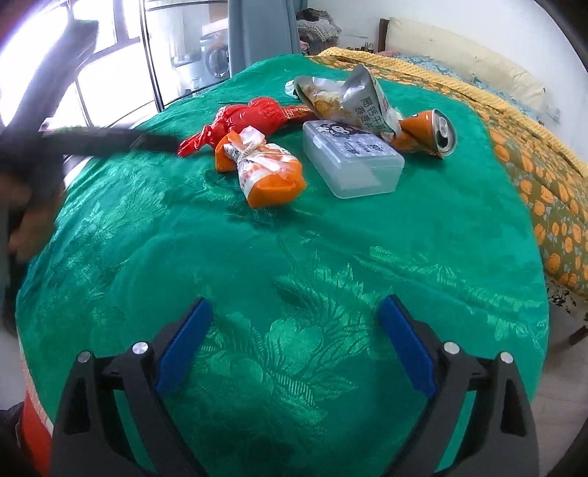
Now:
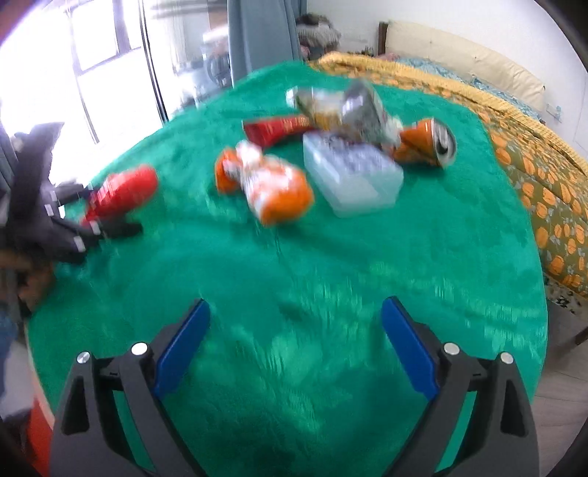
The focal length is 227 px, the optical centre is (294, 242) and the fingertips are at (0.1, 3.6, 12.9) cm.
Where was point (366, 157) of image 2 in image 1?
[367, 144]
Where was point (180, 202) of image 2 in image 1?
[177, 186]
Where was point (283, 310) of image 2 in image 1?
[281, 294]
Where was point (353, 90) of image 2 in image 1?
[355, 78]
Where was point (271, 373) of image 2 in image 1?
[268, 361]
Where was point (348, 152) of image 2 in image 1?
[349, 139]
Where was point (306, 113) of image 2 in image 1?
[306, 100]
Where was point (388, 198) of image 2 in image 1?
[388, 185]
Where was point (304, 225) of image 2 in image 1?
[303, 210]
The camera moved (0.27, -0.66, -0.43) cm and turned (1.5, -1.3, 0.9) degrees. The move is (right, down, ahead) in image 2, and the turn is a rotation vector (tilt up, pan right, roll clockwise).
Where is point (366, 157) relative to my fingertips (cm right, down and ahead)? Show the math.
In image 1: (367, 144)
Lens distortion: too large to triangulate
Estimated depth ≈ 16.8 cm
Right of the camera ≈ 5.8 cm
Down from the camera ≈ -6.9 cm
Offset = (right, down, depth) − fingertips = (5.8, -6.9, 16.8) − (0.1, 3.6, 12.9) = (5.7, -10.5, 3.9) cm
Between the fingers? no
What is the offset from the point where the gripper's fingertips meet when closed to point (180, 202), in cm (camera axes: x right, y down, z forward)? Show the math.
In image 1: (177, 186)
Lens distortion: too large to triangulate
Estimated depth ≈ 19.0 cm
Right of the camera ≈ -10.6 cm
Down from the camera ≈ -3.7 cm
Offset = (right, down, depth) − fingertips = (-10.6, -3.7, 19.0) − (0.1, 3.6, 12.9) = (-10.7, -7.3, 6.1) cm
Between the fingers? no
